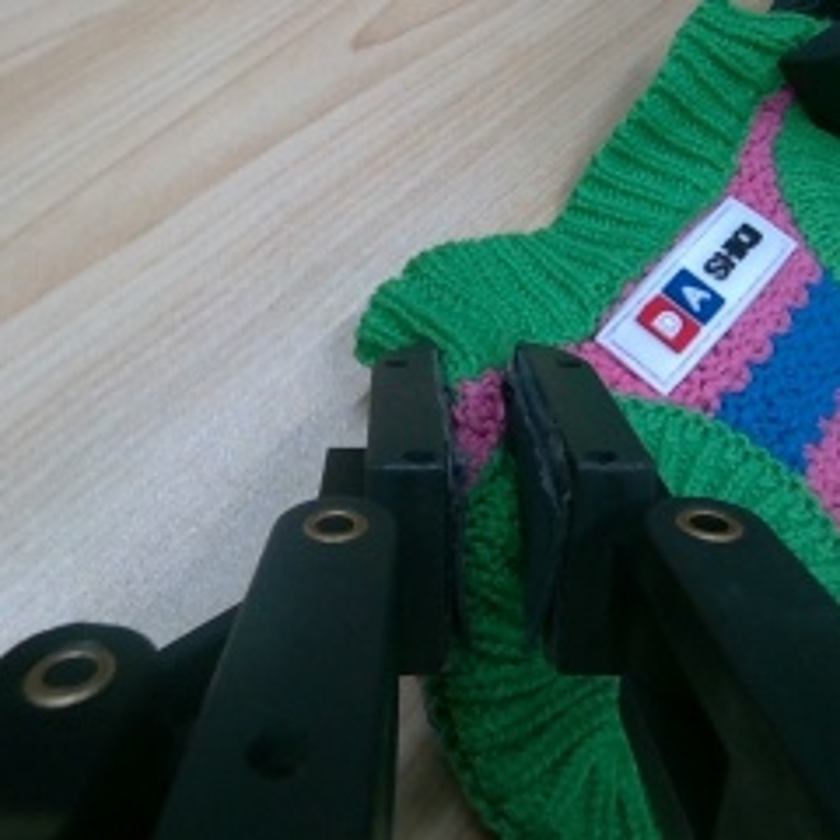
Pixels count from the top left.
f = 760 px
the small white label @ (705,281) real width (inches) = 0.6
